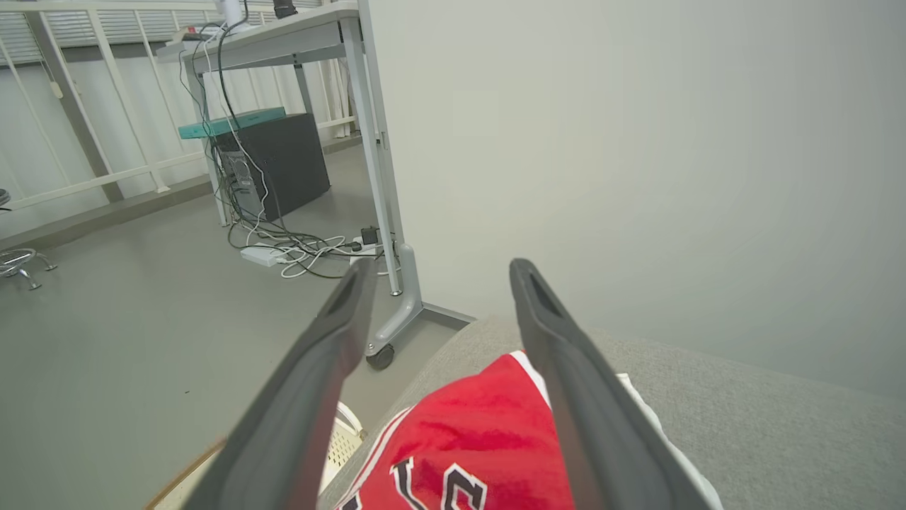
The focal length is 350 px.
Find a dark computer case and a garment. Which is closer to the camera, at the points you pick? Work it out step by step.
Dark computer case: at (281, 142), depth ≈ 165.7 cm
Garment: at (463, 454), depth ≈ 18.2 cm
Compare the depths: 18.2 < 165.7
Closer: garment
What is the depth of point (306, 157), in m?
1.818
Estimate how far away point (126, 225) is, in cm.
193.4
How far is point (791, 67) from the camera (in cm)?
38.9
